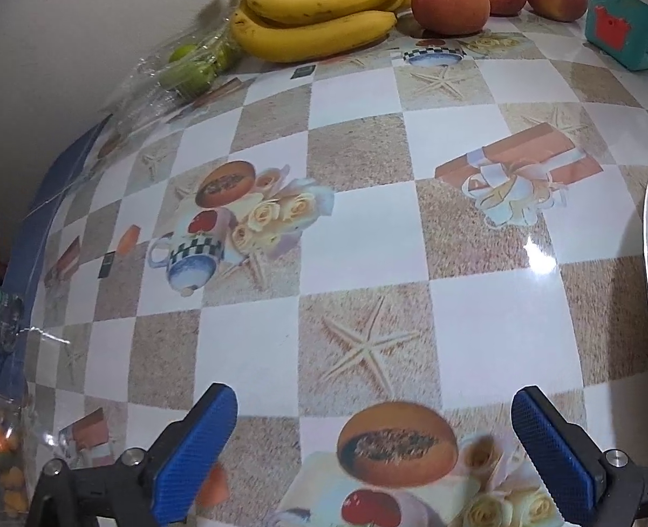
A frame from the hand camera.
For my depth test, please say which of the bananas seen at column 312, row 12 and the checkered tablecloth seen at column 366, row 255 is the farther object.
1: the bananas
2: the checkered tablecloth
1: the bananas
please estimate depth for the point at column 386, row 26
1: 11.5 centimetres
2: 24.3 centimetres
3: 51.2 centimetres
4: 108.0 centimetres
2: 24.3 centimetres
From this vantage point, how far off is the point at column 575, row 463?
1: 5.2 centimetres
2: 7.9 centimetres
1: 5.2 centimetres
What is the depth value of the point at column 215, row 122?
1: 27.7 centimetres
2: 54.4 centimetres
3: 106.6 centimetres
1: 27.7 centimetres
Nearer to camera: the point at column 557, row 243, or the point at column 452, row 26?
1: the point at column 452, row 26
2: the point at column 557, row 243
2: the point at column 557, row 243
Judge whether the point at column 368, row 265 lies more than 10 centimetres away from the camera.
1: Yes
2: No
1: Yes
